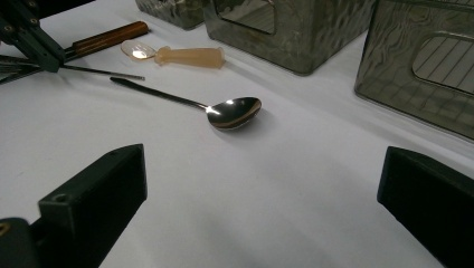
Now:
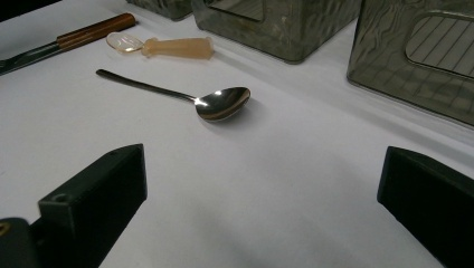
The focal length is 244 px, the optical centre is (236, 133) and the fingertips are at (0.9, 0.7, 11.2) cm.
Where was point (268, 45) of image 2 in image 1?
[278, 56]
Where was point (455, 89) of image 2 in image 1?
[460, 106]
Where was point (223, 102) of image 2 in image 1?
[234, 111]
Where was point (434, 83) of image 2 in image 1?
[439, 98]
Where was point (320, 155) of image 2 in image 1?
[327, 165]
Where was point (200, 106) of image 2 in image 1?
[212, 114]
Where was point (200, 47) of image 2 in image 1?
[212, 57]
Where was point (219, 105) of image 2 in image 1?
[230, 114]
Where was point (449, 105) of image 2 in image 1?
[455, 120]
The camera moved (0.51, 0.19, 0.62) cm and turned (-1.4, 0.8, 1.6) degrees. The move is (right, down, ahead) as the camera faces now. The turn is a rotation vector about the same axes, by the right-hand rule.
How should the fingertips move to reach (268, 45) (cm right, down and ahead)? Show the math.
Match in image 1: (278, 56)
Lens distortion: small
Without the rotation = (278, 56) rotated by (1.4, -0.8, -1.6) degrees = (273, 48)
Disparity in x = 273 − 268 = 5 px, too small to triangulate
Estimated depth ≈ 22.3 cm
Right of the camera ≈ 2.9 cm
Down from the camera ≈ -8.2 cm
From the fingertips = (right, down, depth) − fingertips = (2.9, -8.2, 22.3) − (0.9, 0.7, 11.2) = (2.0, -8.9, 11.1) cm
Would the fingertips close on that exact spot? no
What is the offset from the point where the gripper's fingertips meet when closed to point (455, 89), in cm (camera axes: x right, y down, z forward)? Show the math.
Match in image 1: (460, 106)
Lens distortion: small
Without the rotation = (460, 106) rotated by (1.4, -0.8, -1.6) degrees = (454, 94)
Disparity in y = 94 − 89 = 5 px, too small to triangulate
Estimated depth ≈ 14.7 cm
Right of the camera = (x − centre x) × depth / focal length = (455 − 236) × 14.7 / 244 = 13.2 cm
Down from the camera = (y − centre y) × depth / focal length = (89 − 133) × 14.7 / 244 = -2.7 cm
From the fingertips = (right, down, depth) − fingertips = (13.2, -2.7, 14.7) − (0.9, 0.7, 11.2) = (12.3, -3.4, 3.5) cm
Would the fingertips close on that exact spot? no
